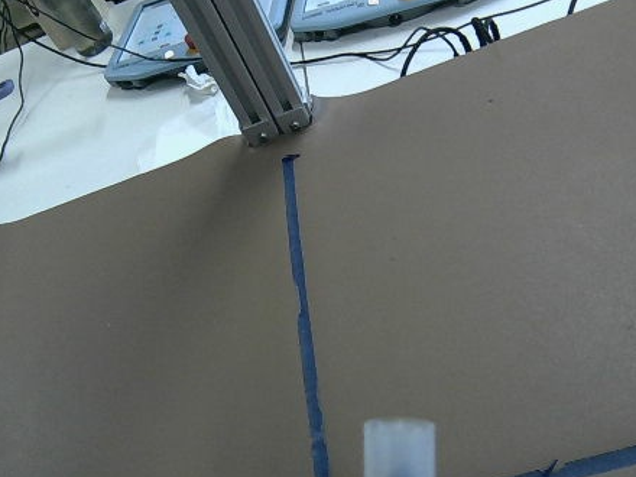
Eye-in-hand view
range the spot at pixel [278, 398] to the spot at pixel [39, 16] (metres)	0.932
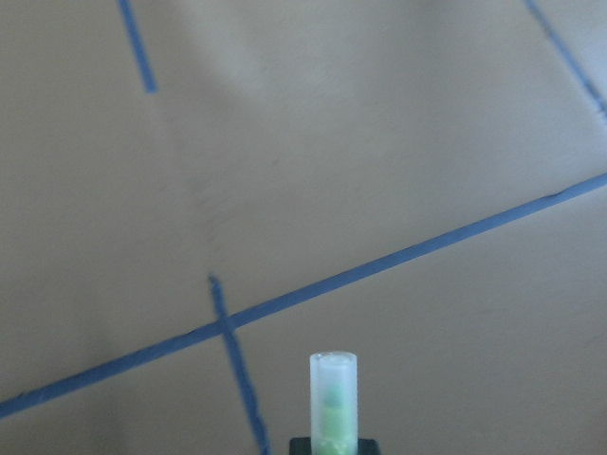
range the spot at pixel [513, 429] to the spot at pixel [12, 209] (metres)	0.399
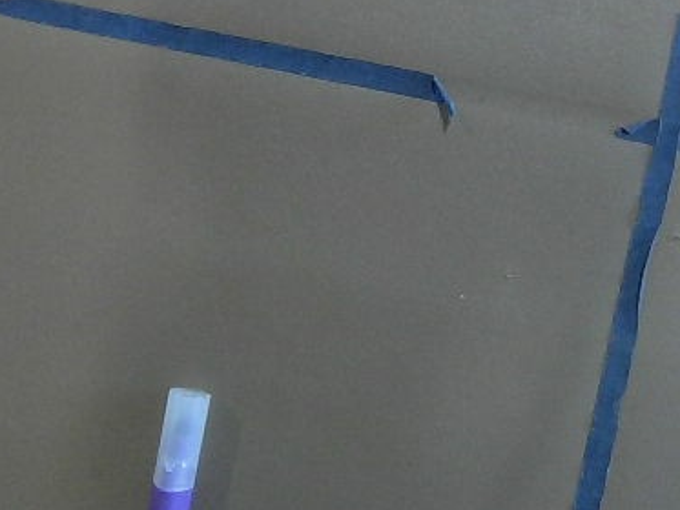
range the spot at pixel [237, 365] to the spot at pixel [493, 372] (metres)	0.098
